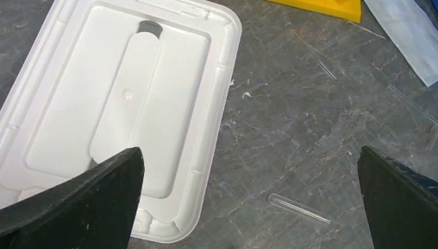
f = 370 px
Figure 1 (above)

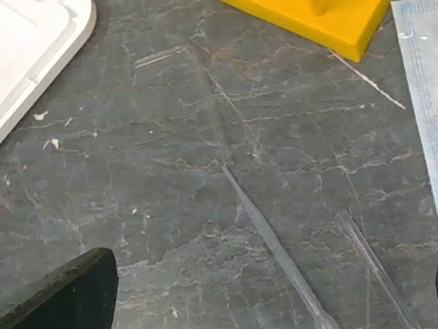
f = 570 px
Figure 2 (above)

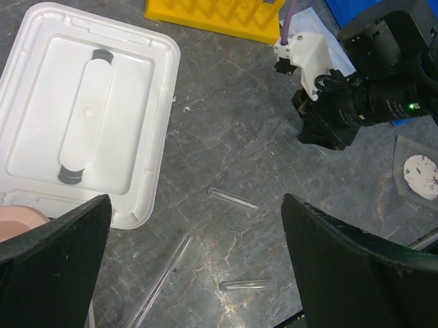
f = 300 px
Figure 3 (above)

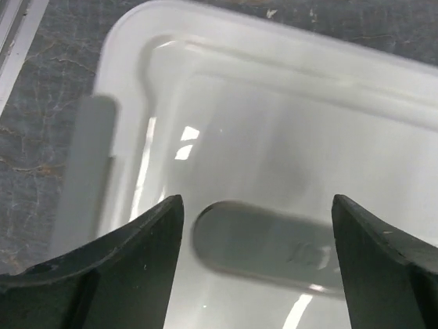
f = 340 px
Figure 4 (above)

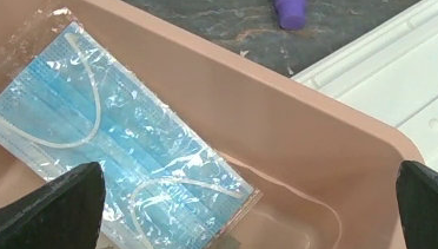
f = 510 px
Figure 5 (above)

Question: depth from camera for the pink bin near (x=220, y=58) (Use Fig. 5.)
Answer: roughly 30.0 centimeters

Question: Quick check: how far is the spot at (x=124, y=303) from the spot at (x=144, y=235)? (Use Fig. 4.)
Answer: roughly 2.0 centimeters

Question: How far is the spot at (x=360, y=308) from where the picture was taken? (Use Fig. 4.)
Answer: roughly 10.4 centimeters

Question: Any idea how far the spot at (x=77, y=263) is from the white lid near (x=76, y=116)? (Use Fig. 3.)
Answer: roughly 32.9 centimeters

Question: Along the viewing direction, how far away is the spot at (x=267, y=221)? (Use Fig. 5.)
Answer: roughly 40.2 centimeters

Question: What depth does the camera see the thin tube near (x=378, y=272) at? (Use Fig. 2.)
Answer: roughly 33.3 centimeters

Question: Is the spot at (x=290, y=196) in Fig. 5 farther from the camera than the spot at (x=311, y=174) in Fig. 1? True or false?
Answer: false

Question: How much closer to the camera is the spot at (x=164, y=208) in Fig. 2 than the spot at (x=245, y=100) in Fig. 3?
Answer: 10.4 centimeters

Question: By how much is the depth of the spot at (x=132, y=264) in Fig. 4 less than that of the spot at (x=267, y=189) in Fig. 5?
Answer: 29.3 centimeters

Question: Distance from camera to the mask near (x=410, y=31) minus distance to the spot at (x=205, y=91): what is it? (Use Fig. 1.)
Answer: roughly 9.8 centimeters

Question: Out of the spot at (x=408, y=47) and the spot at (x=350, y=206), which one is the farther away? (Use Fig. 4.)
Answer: the spot at (x=408, y=47)

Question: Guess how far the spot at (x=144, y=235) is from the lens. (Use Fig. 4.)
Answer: roughly 10.3 centimeters

